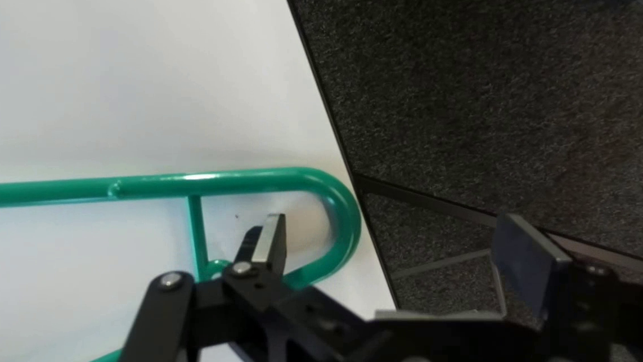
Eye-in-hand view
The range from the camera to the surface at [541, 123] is 88.9 cm.
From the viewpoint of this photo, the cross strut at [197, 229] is 15.1 cm away.
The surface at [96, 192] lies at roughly 13.8 cm from the camera.
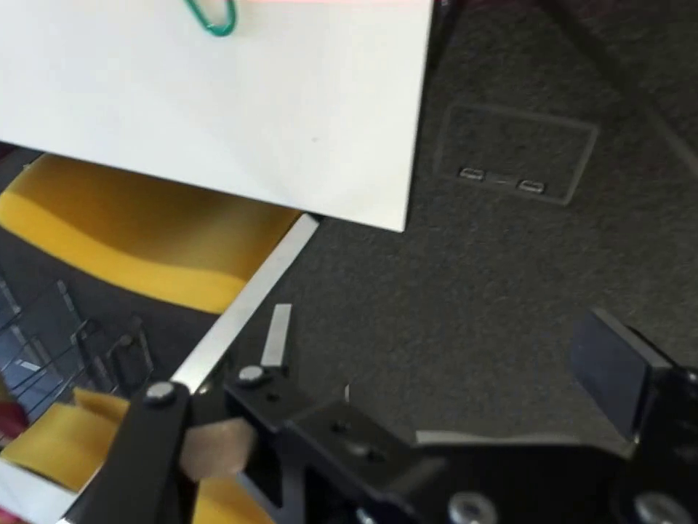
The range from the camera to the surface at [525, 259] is 139.0 cm.
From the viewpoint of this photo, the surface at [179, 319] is 219.9 cm away.
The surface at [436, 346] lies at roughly 171.8 cm from the camera.
